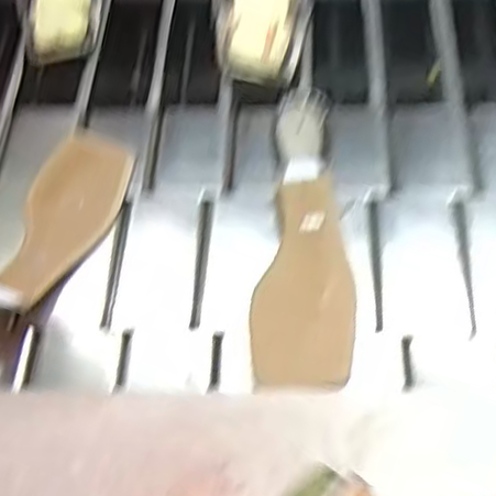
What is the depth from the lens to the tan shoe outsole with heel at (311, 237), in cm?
53.2
